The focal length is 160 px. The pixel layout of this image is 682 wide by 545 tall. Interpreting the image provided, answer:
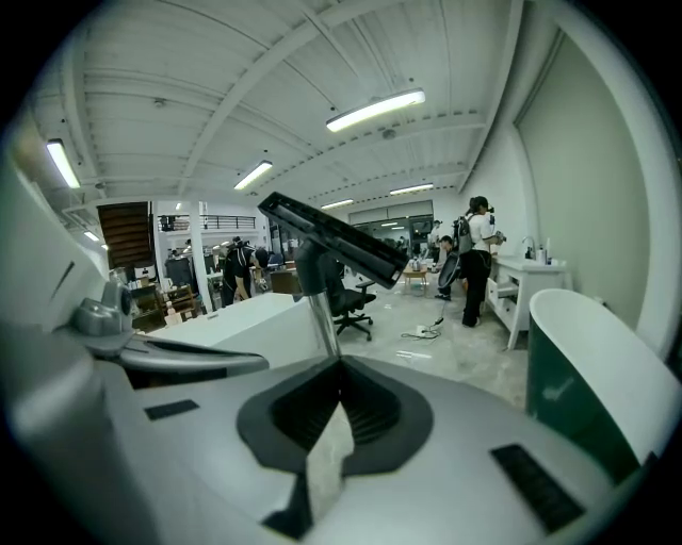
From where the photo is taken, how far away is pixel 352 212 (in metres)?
4.962

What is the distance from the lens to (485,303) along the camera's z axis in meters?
1.900

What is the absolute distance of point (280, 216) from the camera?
250 millimetres

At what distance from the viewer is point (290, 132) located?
6.290 feet

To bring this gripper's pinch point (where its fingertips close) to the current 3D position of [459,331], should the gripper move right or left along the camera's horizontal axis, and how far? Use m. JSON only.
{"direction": "right", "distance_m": 1.323}

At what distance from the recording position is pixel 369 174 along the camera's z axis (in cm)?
379.5

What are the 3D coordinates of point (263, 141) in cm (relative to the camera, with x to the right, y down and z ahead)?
(-125.6, -213.4, 197.6)

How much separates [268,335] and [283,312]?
0.229m

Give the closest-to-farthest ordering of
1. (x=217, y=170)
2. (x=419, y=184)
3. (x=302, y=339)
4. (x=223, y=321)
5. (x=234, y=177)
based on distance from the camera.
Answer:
(x=223, y=321) → (x=302, y=339) → (x=217, y=170) → (x=234, y=177) → (x=419, y=184)

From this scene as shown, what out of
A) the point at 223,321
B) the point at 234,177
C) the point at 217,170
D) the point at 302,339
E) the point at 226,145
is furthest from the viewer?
the point at 234,177

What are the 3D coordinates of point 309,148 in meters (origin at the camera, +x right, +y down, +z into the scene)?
(-0.593, -2.271, 2.429)

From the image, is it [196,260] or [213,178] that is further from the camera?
[196,260]

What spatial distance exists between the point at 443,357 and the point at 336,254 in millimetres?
1544

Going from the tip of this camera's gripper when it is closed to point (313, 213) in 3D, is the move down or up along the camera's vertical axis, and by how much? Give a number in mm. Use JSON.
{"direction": "up", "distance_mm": 149}

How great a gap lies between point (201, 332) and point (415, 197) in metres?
5.215

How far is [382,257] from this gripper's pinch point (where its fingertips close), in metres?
0.138

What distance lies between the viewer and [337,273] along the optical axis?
1.553 metres

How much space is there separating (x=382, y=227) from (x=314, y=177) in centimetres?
238.7

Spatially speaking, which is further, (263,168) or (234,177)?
(234,177)

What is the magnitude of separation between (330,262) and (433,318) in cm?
154.3

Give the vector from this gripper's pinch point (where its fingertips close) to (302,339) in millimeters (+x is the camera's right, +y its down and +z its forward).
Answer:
(-366, 542, 1295)

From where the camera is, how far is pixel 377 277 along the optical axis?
193 mm

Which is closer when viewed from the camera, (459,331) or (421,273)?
(459,331)

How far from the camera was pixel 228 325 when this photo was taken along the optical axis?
3.305 ft

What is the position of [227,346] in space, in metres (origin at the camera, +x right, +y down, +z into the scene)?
(-0.695, 0.436, 0.804)

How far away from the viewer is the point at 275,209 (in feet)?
0.865

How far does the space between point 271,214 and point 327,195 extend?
17.334 ft
